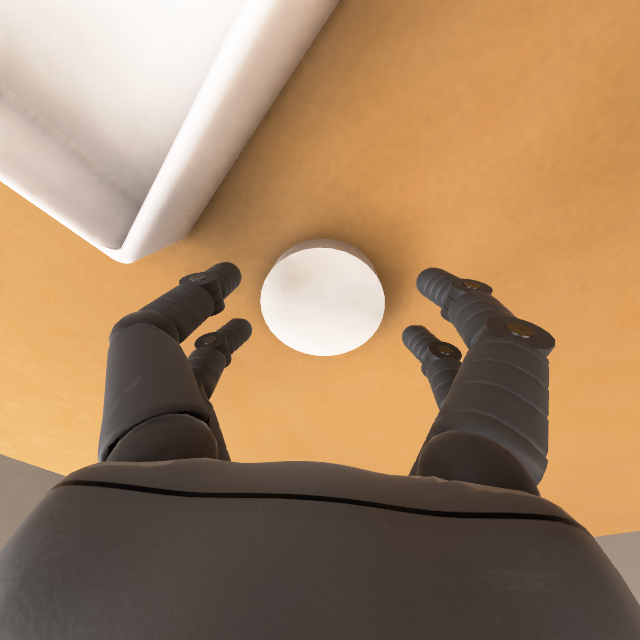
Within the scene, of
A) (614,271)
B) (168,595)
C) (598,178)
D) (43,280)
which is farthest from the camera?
(43,280)

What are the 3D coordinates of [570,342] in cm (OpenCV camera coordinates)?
(21.5, 1.9, 19.6)

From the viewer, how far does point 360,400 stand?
0.254 m

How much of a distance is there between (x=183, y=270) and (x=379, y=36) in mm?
180

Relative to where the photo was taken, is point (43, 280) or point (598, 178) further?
point (43, 280)

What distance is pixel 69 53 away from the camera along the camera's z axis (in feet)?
0.368

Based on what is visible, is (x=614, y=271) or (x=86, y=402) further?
(x=86, y=402)

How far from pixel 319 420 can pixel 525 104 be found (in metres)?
0.304

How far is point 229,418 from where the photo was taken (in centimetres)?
28.8

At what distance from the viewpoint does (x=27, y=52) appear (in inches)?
4.44

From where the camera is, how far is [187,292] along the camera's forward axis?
0.301 ft

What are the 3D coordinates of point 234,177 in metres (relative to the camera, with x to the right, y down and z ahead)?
(-0.053, -0.089, 0.143)

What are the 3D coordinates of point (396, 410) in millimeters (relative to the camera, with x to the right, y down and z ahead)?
(87, 103, 260)

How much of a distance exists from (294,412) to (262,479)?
0.257 meters

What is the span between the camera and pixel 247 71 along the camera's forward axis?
0.082 metres

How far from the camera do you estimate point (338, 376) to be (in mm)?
235

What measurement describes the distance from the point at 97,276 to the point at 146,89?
0.466ft

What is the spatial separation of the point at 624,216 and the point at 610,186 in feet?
0.082

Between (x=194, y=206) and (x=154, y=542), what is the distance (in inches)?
5.93

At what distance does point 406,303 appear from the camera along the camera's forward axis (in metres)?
0.184

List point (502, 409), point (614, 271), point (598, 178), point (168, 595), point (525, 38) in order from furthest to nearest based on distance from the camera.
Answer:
point (614, 271) > point (598, 178) > point (525, 38) > point (502, 409) > point (168, 595)

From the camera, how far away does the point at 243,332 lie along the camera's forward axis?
13.9 cm

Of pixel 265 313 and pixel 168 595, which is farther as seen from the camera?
pixel 265 313
